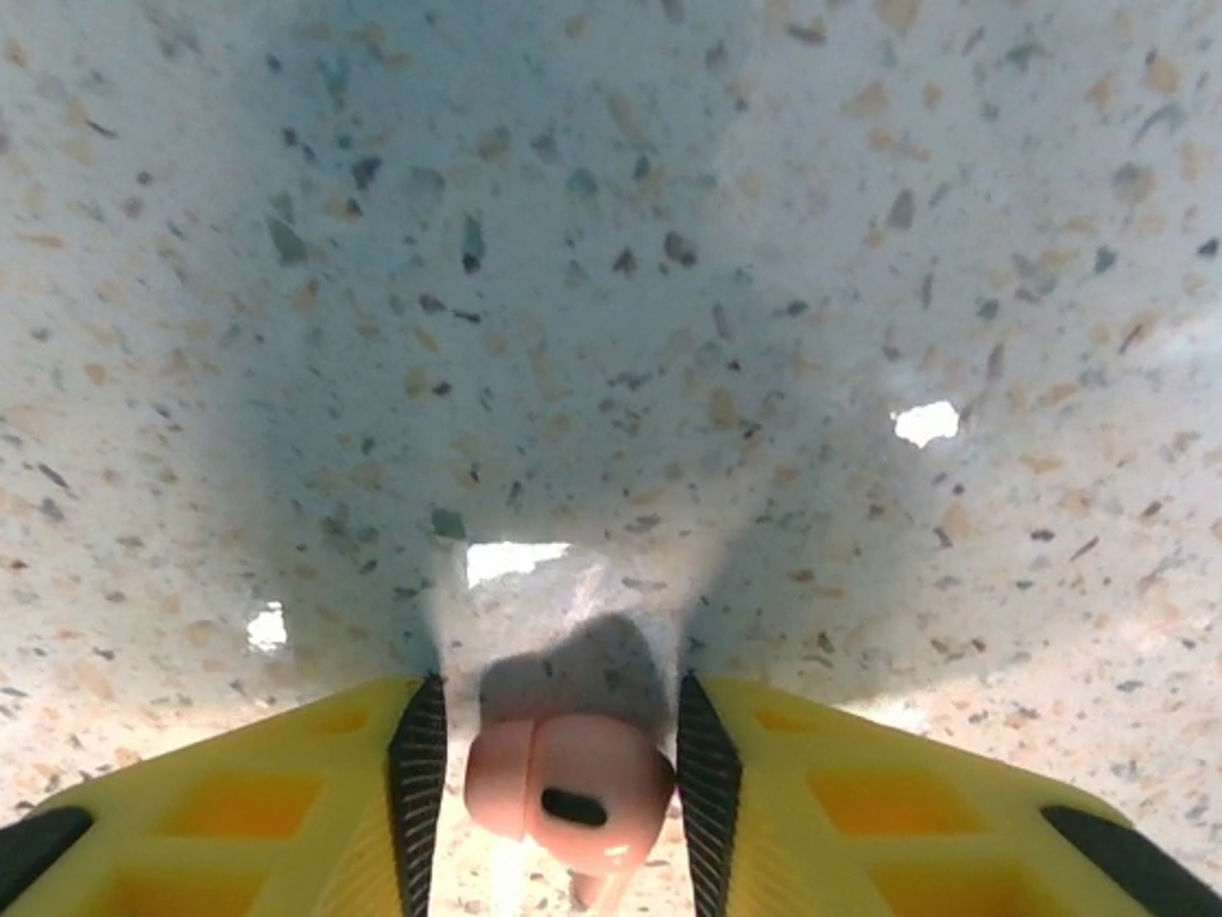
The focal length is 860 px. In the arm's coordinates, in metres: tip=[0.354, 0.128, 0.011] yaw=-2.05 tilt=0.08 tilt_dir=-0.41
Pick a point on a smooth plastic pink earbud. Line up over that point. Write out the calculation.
Smooth plastic pink earbud: pixel (579, 784)
Where the gripper would land: (559, 719)
Gap right in the image ≈ 0.002 m
Gap up in the image ≈ -0.002 m
Image right, in the arm's axes = (cos(yaw), sin(yaw)) = (cos(-2.05), sin(-2.05)) = (-0.461, -0.887)
Image up, in the arm's axes = (-sin(yaw), cos(yaw)) = (0.887, -0.461)
Move = gap right × image right + gap up × image up = 0.002 × (-0.461, -0.887) + (-0.002) × (0.887, -0.461) = (-0.003, -0.001) m
Goal = tip + move = (0.354, 0.128) + (-0.003, -0.001) = (0.351, 0.127) m
Distance to move = √((-0.003)² + (-0.001)²) = 0.003 m
Lined up to begin with (within 0.02 m)? 0.003 < 0.02, so yes
